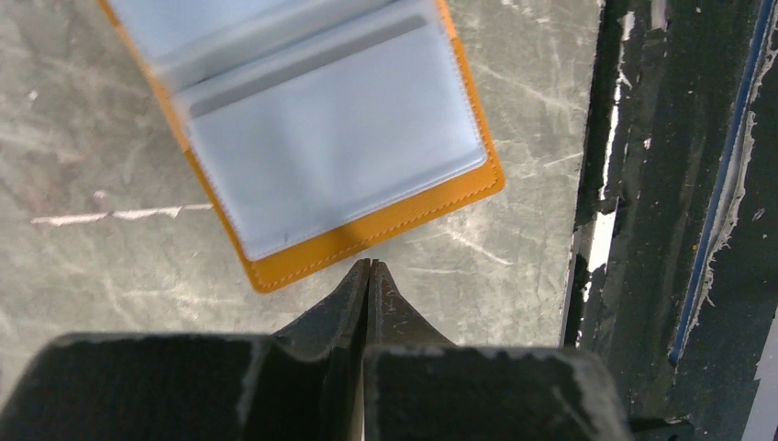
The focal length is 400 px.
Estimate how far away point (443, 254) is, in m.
0.18
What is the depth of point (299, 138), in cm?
13.3
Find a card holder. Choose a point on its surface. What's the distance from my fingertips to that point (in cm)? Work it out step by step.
Where the fingertips would meet: at (371, 269), depth ≈ 14.9 cm
Card holder: at (330, 132), depth ≈ 13.4 cm
Ahead = object depth − fingertip depth = 13.4 − 14.9 = -1.5 cm
Right of the fingertips ≈ -1.3 cm
Down from the fingertips ≈ -4.8 cm
Distance = √(ahead² + right² + down²) = √((-1.5)² + (-1.3)² + (-4.8)²) = 5.2 cm
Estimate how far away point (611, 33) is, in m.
0.16
